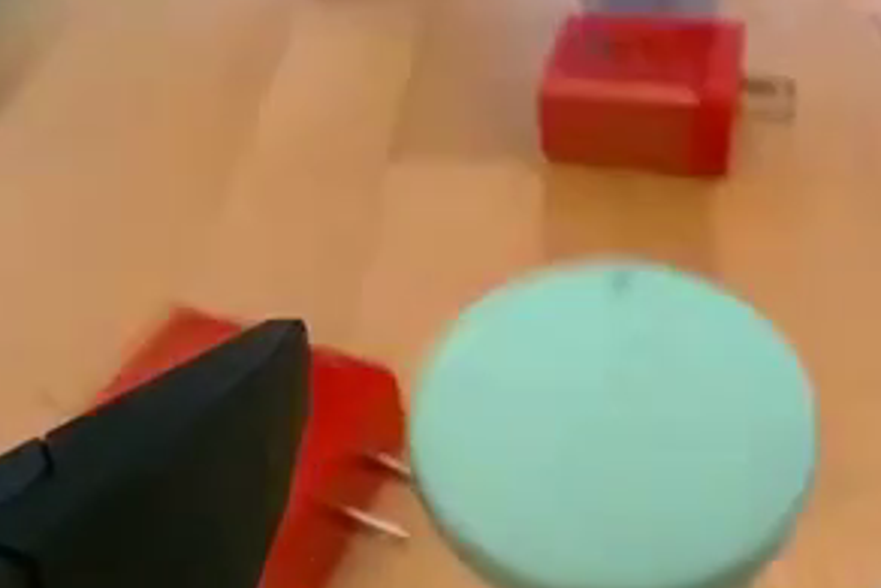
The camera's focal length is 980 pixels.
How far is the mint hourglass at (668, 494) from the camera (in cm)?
9.9
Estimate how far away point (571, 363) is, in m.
0.110
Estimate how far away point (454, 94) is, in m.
0.326
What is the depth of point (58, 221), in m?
0.289
